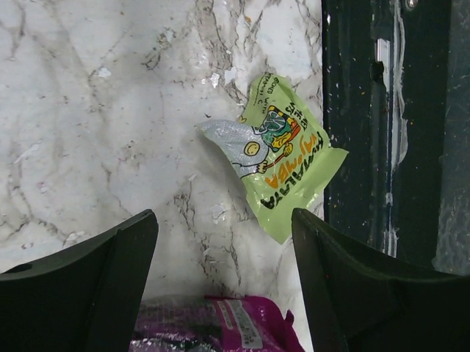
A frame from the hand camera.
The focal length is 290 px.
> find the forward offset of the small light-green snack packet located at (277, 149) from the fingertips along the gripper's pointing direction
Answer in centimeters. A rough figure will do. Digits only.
5
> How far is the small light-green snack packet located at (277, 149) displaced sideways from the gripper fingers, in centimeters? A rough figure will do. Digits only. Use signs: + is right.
+3
